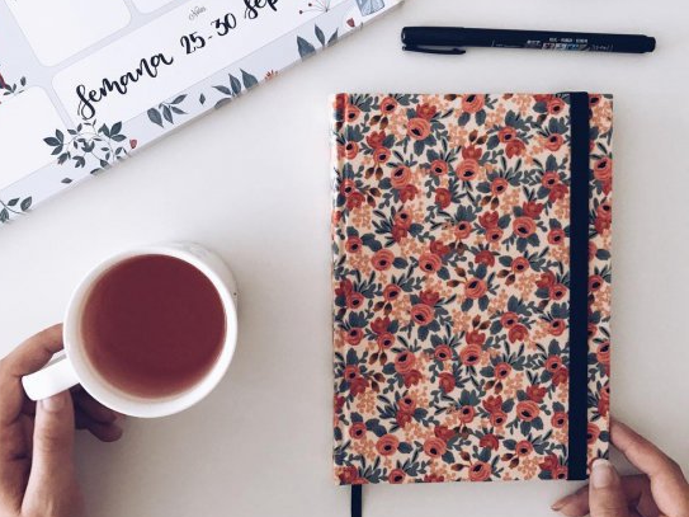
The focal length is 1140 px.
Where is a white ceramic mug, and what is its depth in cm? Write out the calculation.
Pixel: (104, 390)
Endpoints: (31, 398), (234, 283)
Size in the image = √((234 − 31)² + (398 − 283)²) = 233 px
Actual size ≈ 11.4 cm
Depth = focal length × actual size ÷ size in the image = 1140 × 11.4 ÷ 233 = 55.8 cm
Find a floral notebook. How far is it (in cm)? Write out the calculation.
Pixel: (471, 287)
Endpoints: (463, 478), (479, 97)
Size in the image = √((479 − 463)² + (478 − 97)²) = 381 px
Actual size ≈ 20.9 cm
Depth = focal length × actual size ÷ size in the image = 1140 × 20.9 ÷ 381 = 62.5 cm
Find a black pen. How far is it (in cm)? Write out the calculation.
Pixel: (520, 40)
Endpoints: (401, 37), (655, 42)
Size in the image = √((655 − 401)² + (42 − 37)²) = 254 px
Actual size ≈ 14.0 cm
Depth = focal length × actual size ÷ size in the image = 1140 × 14.0 ÷ 254 = 62.8 cm
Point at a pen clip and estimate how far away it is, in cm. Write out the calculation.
Pixel: (434, 50)
Endpoints: (404, 47), (465, 52)
Size in the image = √((465 − 404)² + (52 − 47)²) = 61 px
Actual size ≈ 3.4 cm
Depth = focal length × actual size ÷ size in the image = 1140 × 3.4 ÷ 61 = 63.5 cm
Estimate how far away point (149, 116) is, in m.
0.62
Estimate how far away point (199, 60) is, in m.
0.62
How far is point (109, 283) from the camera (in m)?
0.57
